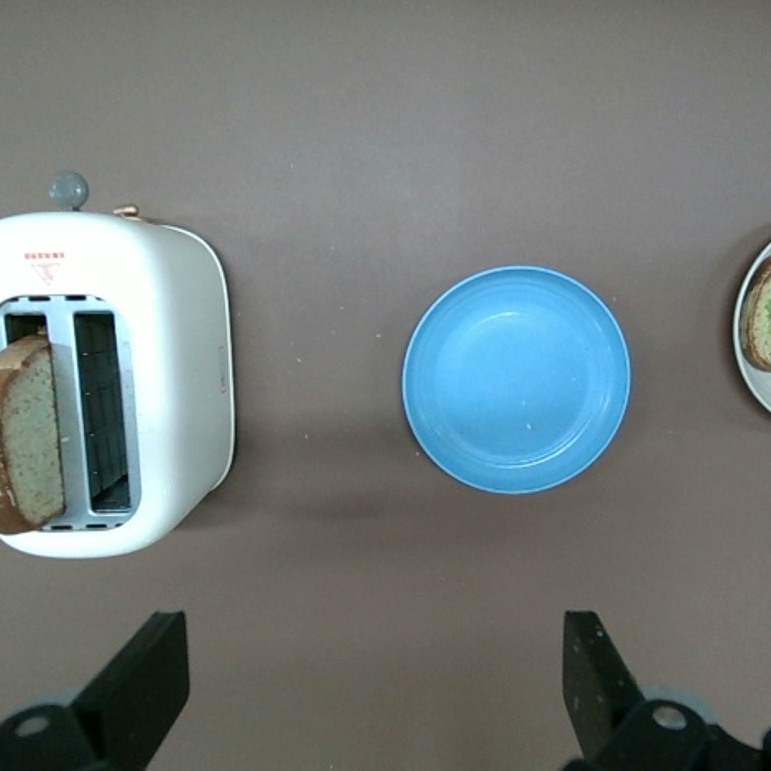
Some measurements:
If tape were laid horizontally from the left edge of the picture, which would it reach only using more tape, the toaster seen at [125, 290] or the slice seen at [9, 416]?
the toaster
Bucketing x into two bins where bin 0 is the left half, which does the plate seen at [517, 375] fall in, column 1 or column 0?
column 1
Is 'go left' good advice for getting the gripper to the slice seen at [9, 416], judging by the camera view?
yes
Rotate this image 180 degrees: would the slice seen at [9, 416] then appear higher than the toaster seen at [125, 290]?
yes
